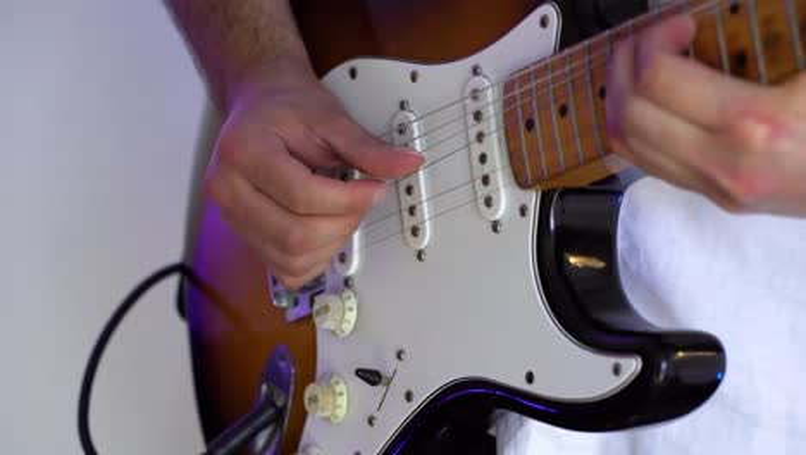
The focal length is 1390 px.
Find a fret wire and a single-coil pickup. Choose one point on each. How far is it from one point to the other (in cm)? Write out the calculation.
Fret wire: at (593, 104), depth ≈ 66.3 cm
Single-coil pickup: at (484, 147), depth ≈ 73.3 cm
Gap across the image ≈ 5.0 cm
Depth gap = 73.3 - 66.3 = 7.0 cm
Distance = √(gap across the image² + depth gap²) = √(5.0² + 7.0²) = 8.6 cm
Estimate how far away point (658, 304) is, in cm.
72.9
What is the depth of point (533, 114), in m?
0.701
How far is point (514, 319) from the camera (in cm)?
72.0
